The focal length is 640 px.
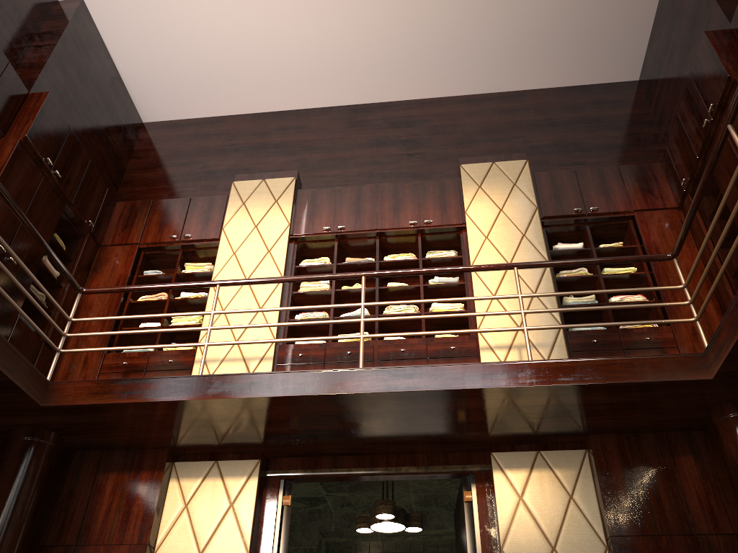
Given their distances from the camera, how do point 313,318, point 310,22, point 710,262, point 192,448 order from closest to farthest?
point 710,262
point 192,448
point 313,318
point 310,22

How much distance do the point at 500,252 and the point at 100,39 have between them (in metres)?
4.54

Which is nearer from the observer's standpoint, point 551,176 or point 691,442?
point 691,442

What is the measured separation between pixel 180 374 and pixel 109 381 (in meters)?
0.94

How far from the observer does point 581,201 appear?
535cm

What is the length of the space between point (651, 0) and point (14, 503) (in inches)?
259

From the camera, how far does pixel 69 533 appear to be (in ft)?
12.9

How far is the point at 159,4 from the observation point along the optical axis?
6.16 m

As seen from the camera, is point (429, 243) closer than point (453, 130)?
Yes

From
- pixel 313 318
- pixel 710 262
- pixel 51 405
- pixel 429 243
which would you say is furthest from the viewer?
pixel 429 243

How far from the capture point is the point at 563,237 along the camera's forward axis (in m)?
5.43

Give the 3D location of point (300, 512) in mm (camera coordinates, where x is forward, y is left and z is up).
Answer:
(5520, 594, -2038)

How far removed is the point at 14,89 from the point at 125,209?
4.57ft

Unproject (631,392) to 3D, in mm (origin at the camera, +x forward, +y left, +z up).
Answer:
(3532, -1452, -643)

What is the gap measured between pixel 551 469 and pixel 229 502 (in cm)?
203

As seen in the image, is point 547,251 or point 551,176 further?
point 551,176

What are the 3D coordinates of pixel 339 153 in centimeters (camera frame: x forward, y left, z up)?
(657, 31, 127)

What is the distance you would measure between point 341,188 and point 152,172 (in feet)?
7.39

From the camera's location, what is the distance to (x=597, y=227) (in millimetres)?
5325

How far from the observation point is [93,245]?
18.3 feet

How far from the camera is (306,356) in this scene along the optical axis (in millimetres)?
4726

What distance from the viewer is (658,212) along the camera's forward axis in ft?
17.0

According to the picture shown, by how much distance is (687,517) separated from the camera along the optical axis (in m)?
3.60
